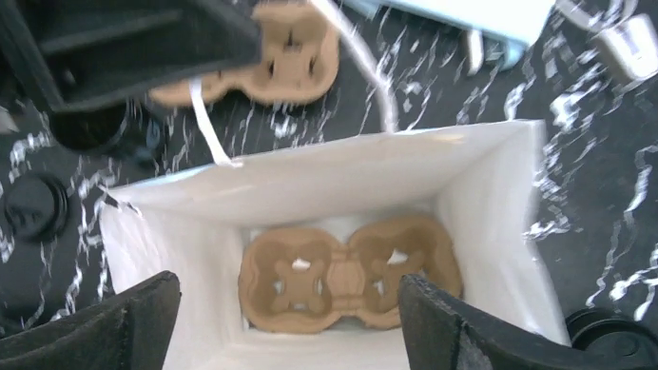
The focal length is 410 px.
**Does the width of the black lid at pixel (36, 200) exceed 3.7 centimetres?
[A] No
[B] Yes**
[B]

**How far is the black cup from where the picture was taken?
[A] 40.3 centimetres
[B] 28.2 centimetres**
[A]

